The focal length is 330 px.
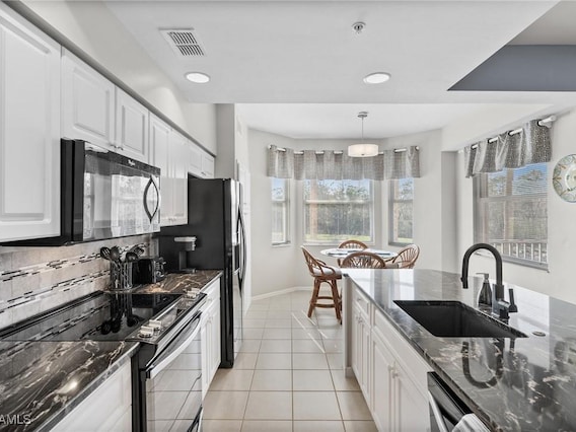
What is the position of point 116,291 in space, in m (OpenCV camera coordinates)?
(-1.12, 0.49, 2.17)

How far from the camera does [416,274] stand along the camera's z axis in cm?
280

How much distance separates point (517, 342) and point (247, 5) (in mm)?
1872

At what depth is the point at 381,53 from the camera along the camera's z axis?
2048 millimetres

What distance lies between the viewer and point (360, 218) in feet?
20.8

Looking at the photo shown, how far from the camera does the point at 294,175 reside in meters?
5.95

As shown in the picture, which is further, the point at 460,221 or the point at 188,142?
the point at 460,221

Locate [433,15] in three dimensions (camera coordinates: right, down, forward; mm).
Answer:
(720, -991, 1662)

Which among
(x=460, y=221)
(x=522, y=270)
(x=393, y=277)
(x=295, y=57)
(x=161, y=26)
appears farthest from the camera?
(x=460, y=221)

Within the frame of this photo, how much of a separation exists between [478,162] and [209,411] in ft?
13.8

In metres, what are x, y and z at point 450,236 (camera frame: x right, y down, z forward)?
(2.51, 0.32, 5.18)

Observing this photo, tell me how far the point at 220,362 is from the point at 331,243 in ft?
11.8

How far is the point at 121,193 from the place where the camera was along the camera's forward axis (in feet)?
5.30

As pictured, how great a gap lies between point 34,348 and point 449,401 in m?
1.46

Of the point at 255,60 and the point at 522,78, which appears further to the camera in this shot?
the point at 522,78

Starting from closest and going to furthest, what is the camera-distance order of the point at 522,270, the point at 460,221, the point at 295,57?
1. the point at 295,57
2. the point at 522,270
3. the point at 460,221

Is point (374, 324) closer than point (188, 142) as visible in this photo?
Yes

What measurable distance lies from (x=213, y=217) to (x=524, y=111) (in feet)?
10.8

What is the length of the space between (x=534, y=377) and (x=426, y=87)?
85.2 inches

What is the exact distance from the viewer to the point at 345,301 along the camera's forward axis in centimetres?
283

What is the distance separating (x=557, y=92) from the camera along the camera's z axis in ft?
8.87

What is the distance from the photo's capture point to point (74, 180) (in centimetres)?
132

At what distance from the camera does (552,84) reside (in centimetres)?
267
